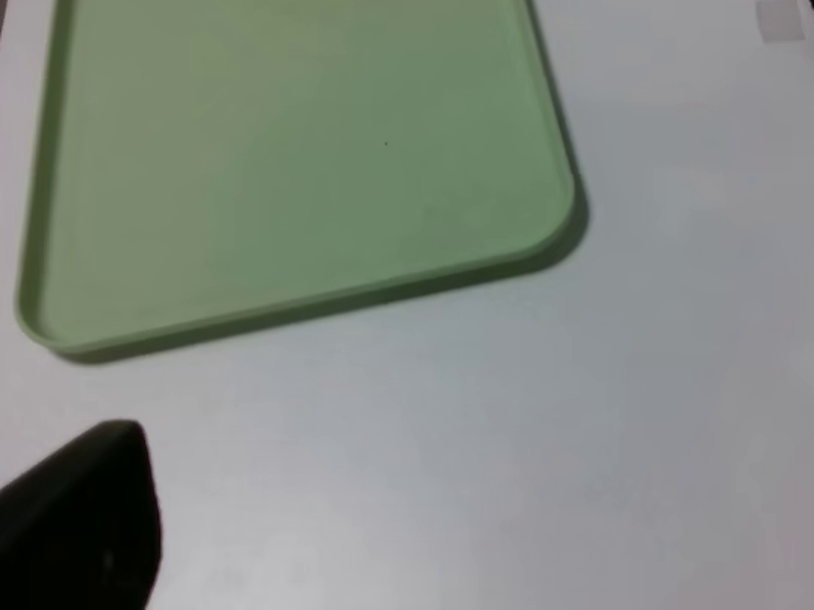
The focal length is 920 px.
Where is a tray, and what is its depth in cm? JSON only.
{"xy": [297, 117], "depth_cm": 48.0}
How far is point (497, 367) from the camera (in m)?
0.394
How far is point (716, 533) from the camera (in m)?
0.347
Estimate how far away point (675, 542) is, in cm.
34.7
